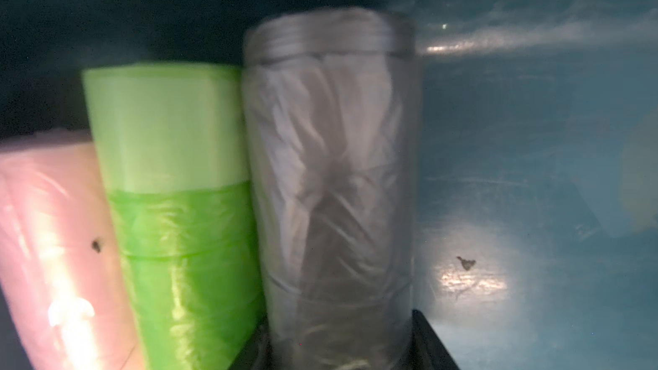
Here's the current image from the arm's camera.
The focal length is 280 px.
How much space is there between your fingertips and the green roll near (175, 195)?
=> about 0.064 m
